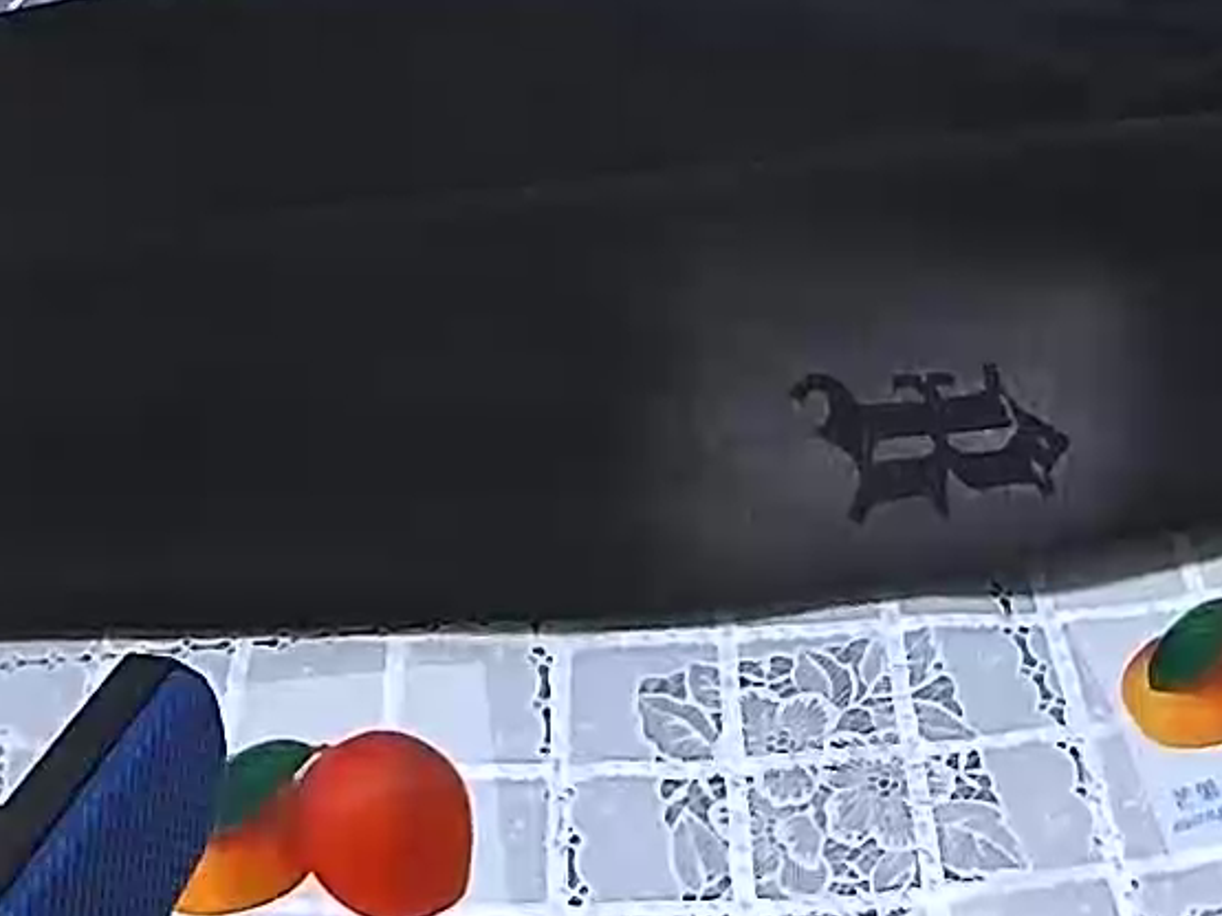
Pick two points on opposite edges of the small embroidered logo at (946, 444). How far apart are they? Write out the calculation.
Actual size ≈ 6.5 cm
Opposite edges: (833, 449), (1068, 440)
Size in pixels = sqrt((1068 - 833)^2 + (449 - 440)^2) = 235 px
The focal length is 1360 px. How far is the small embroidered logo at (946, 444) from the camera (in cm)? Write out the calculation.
Distance from the camera = focal length * actual size / size in pixels = 1360 * 6.5 / 235 = 37.6 cm
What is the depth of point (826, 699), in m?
0.325
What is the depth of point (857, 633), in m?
0.341
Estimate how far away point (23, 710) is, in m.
0.304
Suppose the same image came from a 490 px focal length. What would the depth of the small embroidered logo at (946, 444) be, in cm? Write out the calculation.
Distance from the camera = focal length * actual size / size in pixels = 490 * 6.5 / 235 = 13.6 cm
